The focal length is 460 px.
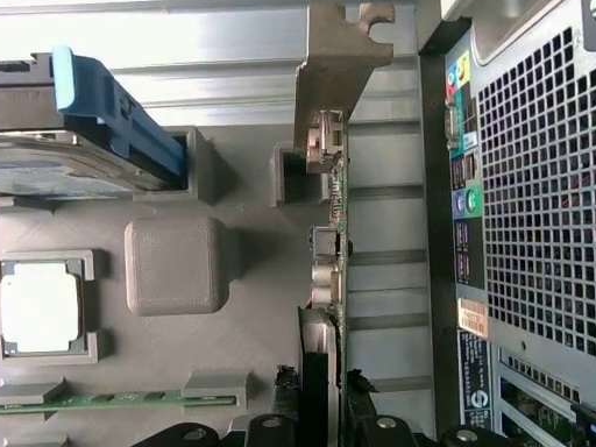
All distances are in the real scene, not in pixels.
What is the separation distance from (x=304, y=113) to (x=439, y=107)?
147 millimetres

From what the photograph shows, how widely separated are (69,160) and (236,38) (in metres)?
0.165

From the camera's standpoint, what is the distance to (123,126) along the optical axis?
0.494 feet

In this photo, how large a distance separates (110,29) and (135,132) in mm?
157

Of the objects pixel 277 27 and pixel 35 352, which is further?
pixel 277 27

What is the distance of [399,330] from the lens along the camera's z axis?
11.09 inches

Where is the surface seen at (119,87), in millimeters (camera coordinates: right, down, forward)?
(-56, -43, 146)

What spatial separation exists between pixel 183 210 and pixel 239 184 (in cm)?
3.6

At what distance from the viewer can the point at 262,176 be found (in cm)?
27.8

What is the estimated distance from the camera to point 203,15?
0.937 ft

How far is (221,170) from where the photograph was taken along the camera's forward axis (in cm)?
27.7

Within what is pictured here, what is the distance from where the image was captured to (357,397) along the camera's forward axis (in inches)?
5.16

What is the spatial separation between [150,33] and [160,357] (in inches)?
7.76

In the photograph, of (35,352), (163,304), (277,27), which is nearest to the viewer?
(163,304)

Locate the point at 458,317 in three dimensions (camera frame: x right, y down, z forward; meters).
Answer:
(0.094, 0.055, 0.265)

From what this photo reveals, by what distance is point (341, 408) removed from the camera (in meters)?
0.128

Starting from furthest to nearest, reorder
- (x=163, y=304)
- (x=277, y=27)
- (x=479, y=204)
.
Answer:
1. (x=277, y=27)
2. (x=479, y=204)
3. (x=163, y=304)

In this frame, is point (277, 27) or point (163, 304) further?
point (277, 27)

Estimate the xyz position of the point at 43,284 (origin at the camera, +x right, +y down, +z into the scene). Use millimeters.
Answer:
(-142, 34, 254)

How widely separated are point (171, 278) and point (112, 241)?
0.155 m

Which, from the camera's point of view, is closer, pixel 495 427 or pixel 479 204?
pixel 479 204

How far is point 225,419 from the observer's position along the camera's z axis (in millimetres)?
265

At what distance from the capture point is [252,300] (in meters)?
0.274
